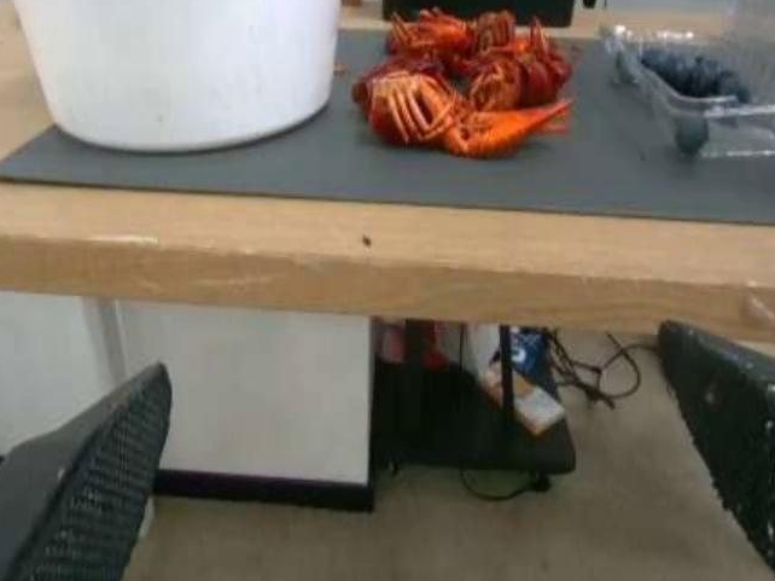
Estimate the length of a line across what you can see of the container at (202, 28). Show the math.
Actual size ≈ 18.7 cm
Edge pixels: (23, 28), (337, 28)
Size in pixels = 337 − 23 = 314 px
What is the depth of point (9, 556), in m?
0.070
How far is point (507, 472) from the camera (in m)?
1.290
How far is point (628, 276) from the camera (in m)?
0.260
